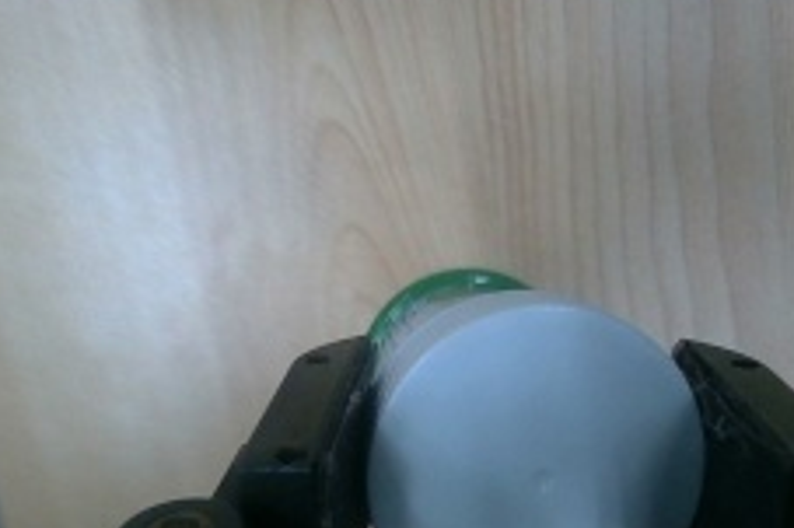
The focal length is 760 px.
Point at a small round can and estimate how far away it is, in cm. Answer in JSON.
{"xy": [529, 480], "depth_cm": 8.6}
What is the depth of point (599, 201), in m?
0.224
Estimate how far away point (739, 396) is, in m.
0.087
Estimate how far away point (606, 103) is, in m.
0.217
